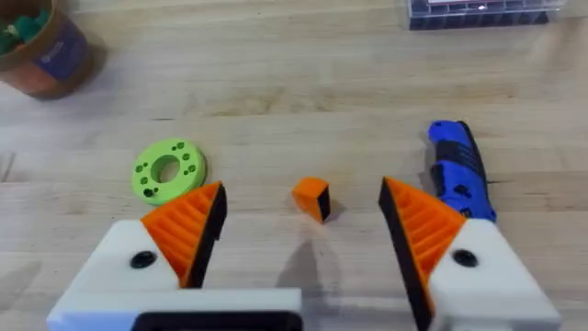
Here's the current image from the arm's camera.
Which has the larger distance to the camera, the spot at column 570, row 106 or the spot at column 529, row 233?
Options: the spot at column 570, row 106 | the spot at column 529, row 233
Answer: the spot at column 570, row 106
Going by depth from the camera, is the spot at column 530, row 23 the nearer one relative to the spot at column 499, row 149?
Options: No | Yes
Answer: No
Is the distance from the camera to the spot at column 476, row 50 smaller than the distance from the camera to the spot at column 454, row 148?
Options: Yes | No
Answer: No
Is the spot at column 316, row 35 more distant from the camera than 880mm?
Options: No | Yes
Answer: No
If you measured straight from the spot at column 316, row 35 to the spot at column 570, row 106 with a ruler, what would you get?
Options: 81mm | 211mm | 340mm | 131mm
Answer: 340mm
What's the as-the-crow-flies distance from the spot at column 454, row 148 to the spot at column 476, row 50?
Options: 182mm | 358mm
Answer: 182mm
